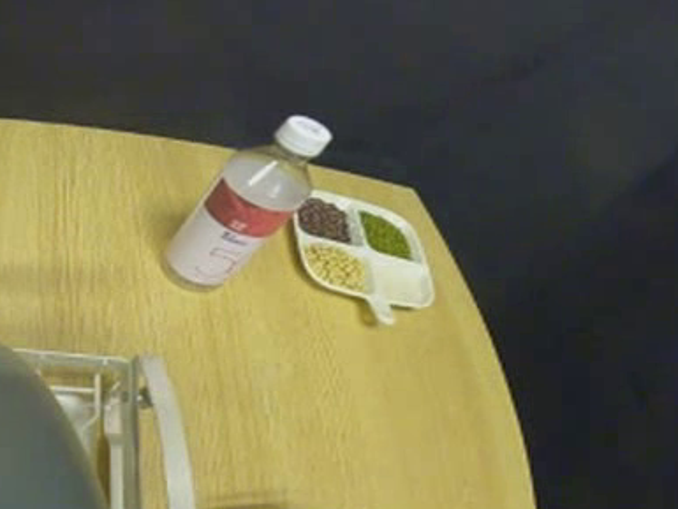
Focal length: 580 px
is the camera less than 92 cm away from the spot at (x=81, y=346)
yes

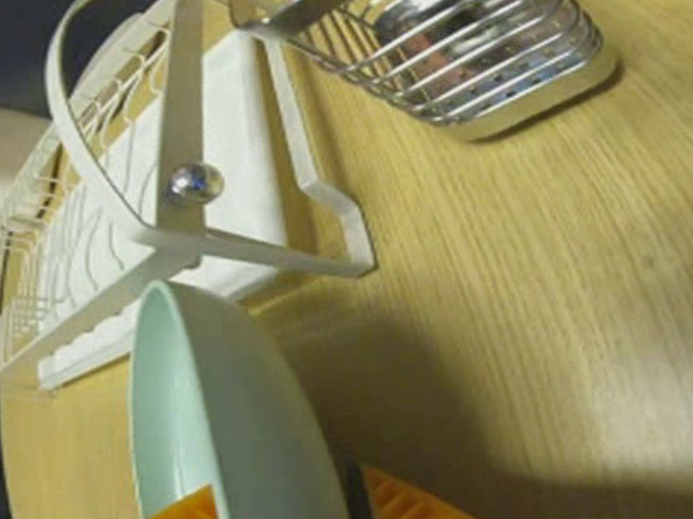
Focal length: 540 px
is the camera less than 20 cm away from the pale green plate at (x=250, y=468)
yes

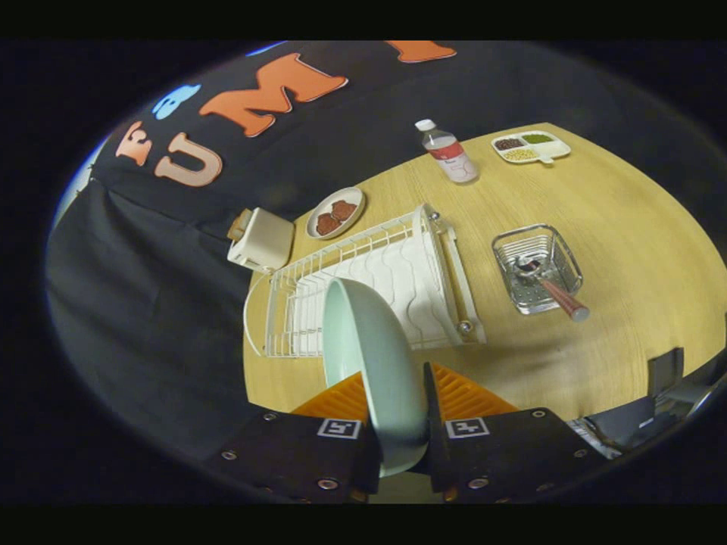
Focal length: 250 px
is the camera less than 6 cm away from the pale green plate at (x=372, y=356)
no

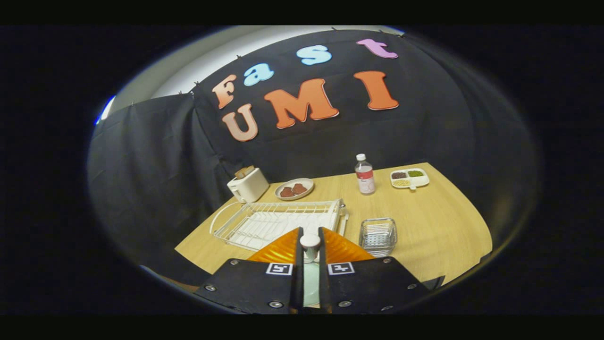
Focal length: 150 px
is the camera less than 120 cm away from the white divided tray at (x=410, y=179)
yes

